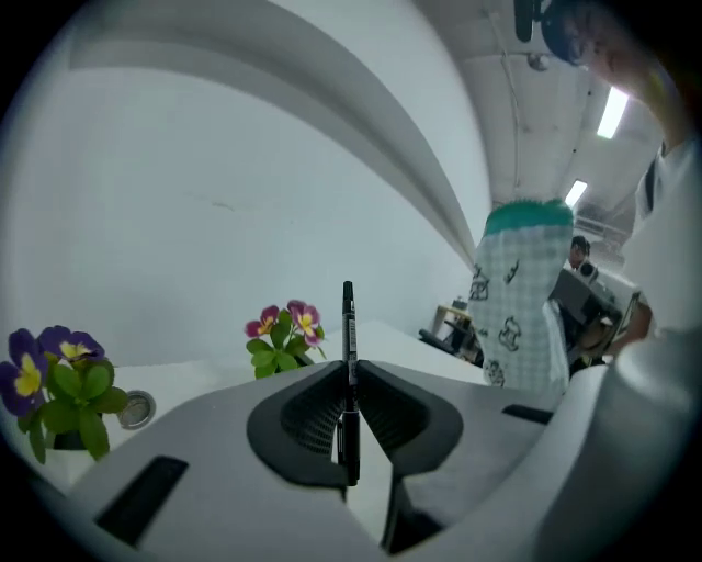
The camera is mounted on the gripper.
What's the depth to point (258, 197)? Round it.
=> From the viewpoint of this photo, point (258, 197) is 35 cm away.
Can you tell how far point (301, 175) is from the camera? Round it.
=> The distance from the camera to point (301, 175) is 40 cm.
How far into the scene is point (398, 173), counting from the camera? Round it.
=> The picture puts point (398, 173) at a depth of 68 cm.
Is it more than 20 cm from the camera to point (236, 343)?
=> yes
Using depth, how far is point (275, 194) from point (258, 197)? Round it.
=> Between point (275, 194) and point (258, 197), the distance is 5 cm.
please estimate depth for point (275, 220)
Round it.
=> Measured from the camera, point (275, 220) is 39 cm away.
